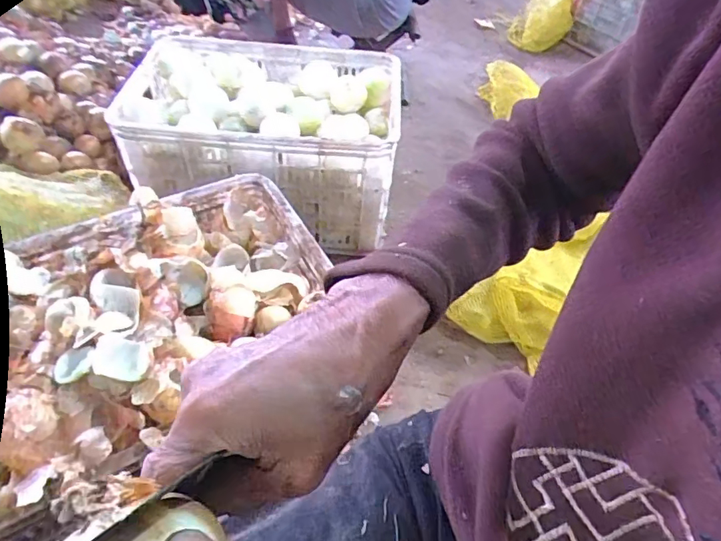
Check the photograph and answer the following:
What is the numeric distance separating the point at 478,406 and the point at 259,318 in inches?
14.49

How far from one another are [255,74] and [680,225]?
1.035 meters

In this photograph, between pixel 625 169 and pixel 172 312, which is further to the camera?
pixel 172 312

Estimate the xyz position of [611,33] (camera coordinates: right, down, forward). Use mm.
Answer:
(878, -827, 1755)

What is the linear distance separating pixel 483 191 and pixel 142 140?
78.0cm

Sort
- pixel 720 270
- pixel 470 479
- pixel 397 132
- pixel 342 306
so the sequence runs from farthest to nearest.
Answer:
pixel 397 132
pixel 470 479
pixel 342 306
pixel 720 270

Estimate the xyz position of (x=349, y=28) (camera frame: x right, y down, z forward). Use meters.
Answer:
(-0.032, -0.687, 1.428)

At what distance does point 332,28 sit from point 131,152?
0.762 meters

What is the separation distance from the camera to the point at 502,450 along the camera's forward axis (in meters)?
0.308

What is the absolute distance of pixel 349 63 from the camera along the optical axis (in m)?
1.115

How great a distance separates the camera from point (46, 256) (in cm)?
67.4

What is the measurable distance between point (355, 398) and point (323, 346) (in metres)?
0.025

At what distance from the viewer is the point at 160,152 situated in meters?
0.906

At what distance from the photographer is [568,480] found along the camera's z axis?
192 millimetres

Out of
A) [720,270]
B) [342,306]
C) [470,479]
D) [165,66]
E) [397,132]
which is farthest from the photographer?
[165,66]

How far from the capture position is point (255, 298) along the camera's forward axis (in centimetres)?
64.9

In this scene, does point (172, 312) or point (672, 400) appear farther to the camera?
point (172, 312)

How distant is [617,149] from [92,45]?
5.365ft

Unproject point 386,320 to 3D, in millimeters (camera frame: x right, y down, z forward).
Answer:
(11, 22, 220)

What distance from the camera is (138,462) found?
50.5 centimetres

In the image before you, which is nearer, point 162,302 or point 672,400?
point 672,400

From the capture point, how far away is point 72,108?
3.820 ft

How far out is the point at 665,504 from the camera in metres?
0.172
